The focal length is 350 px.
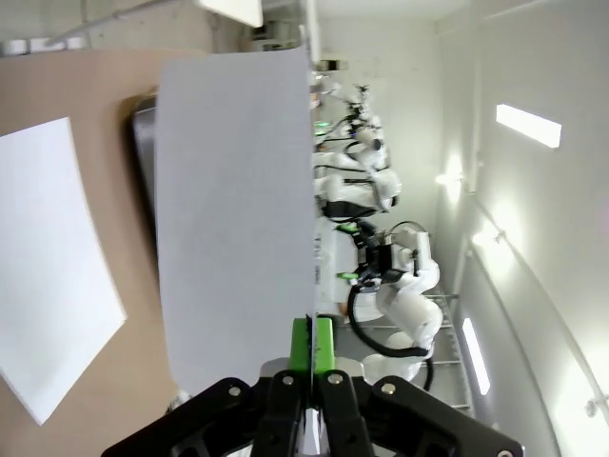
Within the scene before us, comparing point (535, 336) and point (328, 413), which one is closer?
point (328, 413)

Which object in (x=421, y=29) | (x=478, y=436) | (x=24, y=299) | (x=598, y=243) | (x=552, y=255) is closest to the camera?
(x=478, y=436)

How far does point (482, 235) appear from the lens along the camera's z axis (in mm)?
3498

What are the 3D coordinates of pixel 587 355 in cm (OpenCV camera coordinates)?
(178.5, 79.5, 149.8)

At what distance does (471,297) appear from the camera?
381.0cm

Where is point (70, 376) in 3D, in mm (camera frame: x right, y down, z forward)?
(-284, 182, 326)

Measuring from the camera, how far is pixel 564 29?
4.923 ft

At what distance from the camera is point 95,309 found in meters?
0.39

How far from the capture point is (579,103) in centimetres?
157.0

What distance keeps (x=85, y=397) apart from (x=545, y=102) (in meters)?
2.92

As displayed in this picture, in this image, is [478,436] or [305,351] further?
[305,351]

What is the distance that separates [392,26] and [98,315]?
18.168 ft

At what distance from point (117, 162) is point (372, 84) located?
5.21 meters

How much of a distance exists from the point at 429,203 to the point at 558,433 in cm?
435.2

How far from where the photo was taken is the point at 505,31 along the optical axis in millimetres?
2393

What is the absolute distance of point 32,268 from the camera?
0.29 metres

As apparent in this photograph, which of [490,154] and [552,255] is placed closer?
[552,255]

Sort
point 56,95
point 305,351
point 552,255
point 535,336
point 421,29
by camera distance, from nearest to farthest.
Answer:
point 305,351, point 56,95, point 552,255, point 535,336, point 421,29

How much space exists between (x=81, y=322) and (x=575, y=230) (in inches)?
99.50

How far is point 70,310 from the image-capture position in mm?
342

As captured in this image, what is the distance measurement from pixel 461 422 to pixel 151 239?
0.54 metres

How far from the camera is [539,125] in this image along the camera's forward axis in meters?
2.14

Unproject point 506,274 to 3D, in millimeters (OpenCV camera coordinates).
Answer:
(1959, 443, 2871)
